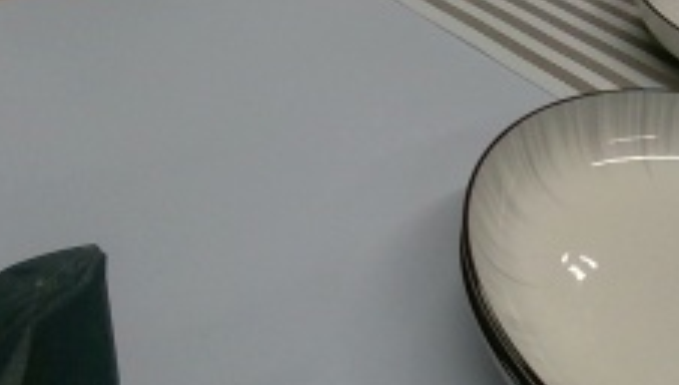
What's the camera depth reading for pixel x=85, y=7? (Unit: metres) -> Looks like 0.388 metres.
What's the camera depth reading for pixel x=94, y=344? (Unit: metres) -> Looks like 0.081 metres.
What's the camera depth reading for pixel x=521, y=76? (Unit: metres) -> Looks like 0.347 metres.
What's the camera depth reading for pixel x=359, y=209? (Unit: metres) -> Looks like 0.265 metres.
